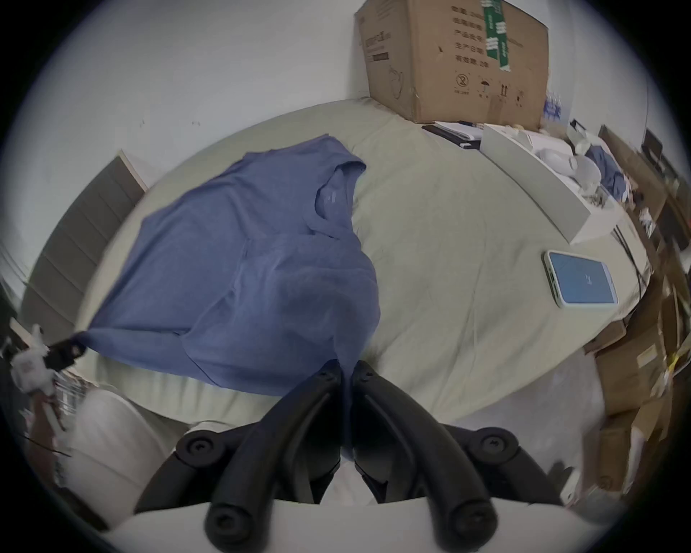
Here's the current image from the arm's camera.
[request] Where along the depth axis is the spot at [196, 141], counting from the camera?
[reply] 0.784 m.
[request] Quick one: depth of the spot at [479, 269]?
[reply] 0.183 m.
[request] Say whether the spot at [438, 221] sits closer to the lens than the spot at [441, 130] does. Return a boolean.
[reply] True
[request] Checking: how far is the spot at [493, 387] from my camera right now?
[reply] 0.124 m.
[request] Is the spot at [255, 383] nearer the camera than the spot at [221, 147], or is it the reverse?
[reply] The spot at [255, 383].
